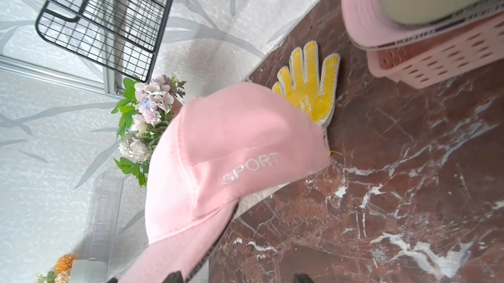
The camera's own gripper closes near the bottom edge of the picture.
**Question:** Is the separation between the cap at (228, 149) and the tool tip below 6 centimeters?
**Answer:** No.

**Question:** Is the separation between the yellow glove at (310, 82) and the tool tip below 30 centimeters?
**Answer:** No.

